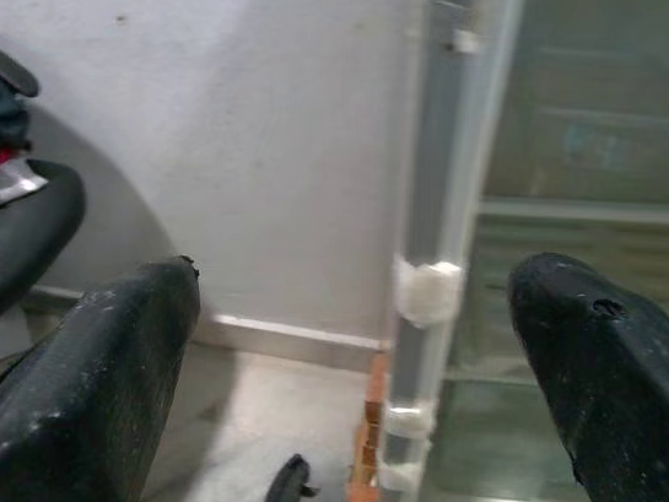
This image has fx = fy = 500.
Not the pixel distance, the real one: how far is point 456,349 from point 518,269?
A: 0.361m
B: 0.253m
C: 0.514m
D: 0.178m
A
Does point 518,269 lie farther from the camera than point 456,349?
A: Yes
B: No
B
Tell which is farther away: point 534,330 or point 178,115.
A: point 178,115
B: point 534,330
A
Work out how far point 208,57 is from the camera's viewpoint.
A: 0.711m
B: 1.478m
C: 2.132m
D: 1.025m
A
